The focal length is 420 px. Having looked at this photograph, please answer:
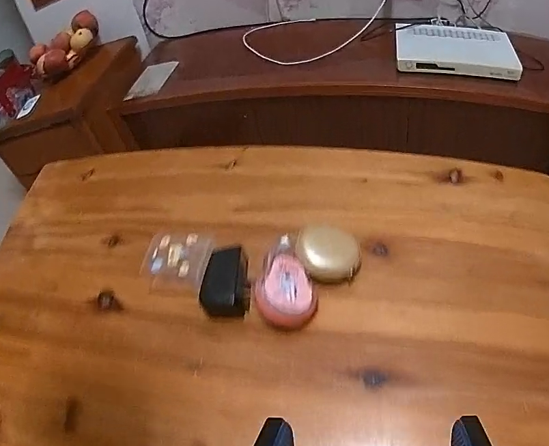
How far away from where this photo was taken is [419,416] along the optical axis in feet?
0.838

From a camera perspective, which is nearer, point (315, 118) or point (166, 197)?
point (166, 197)

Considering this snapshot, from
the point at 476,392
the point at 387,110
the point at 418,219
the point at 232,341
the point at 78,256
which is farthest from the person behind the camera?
the point at 387,110

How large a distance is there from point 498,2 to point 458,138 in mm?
490

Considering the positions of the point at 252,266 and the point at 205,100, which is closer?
the point at 252,266

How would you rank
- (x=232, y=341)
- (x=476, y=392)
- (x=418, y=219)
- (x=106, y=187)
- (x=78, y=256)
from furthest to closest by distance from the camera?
1. (x=106, y=187)
2. (x=78, y=256)
3. (x=418, y=219)
4. (x=232, y=341)
5. (x=476, y=392)

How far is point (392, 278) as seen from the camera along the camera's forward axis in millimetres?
328

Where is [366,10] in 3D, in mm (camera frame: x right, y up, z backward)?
(242, 684, -1197)

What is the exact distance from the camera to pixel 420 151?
1117 millimetres

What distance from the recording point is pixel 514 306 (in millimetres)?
290

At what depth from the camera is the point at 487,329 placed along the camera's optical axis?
0.930ft

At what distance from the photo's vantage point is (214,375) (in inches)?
12.15

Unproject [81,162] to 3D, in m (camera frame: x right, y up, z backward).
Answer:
(-0.261, 0.091, -0.525)

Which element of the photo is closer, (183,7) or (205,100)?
(205,100)

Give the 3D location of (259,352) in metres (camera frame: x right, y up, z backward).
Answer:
(-0.013, -0.098, -0.312)

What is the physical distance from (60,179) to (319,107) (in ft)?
2.372

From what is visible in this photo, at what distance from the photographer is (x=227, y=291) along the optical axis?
324mm

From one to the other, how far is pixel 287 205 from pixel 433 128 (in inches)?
31.13

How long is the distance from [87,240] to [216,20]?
1148 millimetres

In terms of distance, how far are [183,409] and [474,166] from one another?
346mm

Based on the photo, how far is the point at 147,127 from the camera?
1262 millimetres

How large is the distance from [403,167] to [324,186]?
0.079 m

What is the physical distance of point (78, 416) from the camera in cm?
31.2
